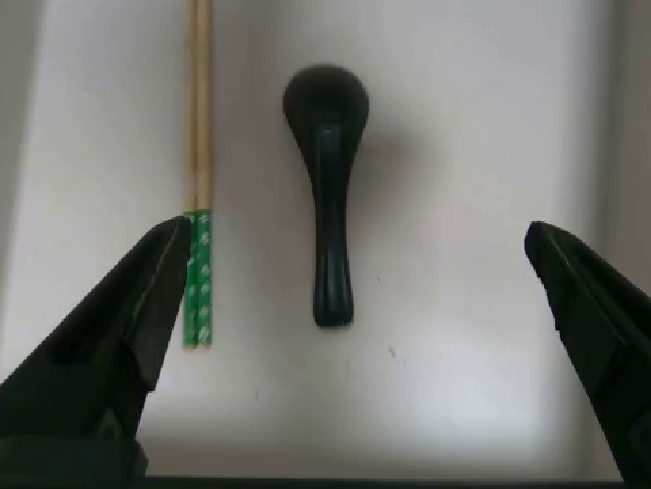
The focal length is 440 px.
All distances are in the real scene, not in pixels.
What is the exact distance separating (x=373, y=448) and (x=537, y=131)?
210 millimetres

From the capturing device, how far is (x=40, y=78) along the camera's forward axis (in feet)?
0.798

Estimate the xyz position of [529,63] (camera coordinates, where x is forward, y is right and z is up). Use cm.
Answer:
(26.6, 12.4, 11.0)

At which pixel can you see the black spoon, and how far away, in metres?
[328, 177], 0.241 metres

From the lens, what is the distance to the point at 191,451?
9.74 inches

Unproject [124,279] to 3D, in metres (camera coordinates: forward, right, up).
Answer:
(0.091, -0.041, -0.007)

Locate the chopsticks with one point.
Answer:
(201, 137)

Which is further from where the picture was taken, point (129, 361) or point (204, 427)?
point (204, 427)

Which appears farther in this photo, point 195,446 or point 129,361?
point 195,446

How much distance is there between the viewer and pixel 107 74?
0.253 metres

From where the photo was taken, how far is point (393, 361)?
0.833ft

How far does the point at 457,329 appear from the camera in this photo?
0.840 feet

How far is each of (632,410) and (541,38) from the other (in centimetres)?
25.4

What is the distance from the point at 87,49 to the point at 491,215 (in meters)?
0.252

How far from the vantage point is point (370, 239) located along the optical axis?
0.256m

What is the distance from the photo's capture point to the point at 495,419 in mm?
255

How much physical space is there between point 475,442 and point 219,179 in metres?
0.210

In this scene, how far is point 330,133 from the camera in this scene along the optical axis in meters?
0.240
